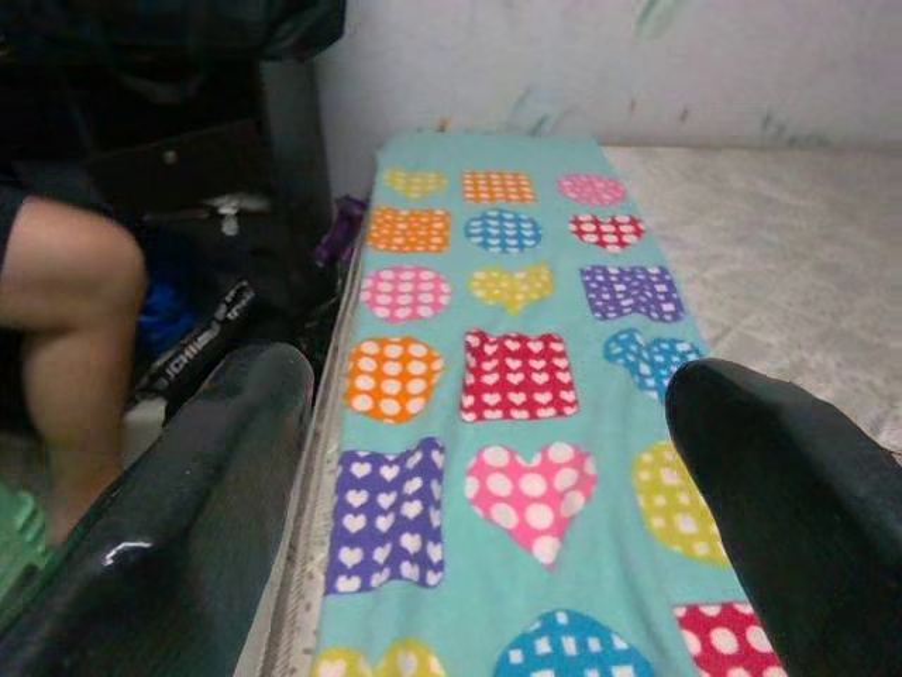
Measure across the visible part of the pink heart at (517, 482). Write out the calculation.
Physical size: about 11.1 cm
Edges: (474, 459), (575, 514)
Size in the image = sqrt((575 - 474)^2 + (514 - 459)^2) = 115 px
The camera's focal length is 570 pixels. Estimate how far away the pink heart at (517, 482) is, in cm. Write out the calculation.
Depth = focal length * physical size / size in the image = 570 * 11.1 / 115 = 55.0 cm
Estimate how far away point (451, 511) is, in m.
0.523
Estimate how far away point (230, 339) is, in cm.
108.8
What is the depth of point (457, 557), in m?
0.488
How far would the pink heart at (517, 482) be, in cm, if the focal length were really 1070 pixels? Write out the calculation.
Depth = focal length * physical size / size in the image = 1070 * 11.1 / 115 = 103.3 cm
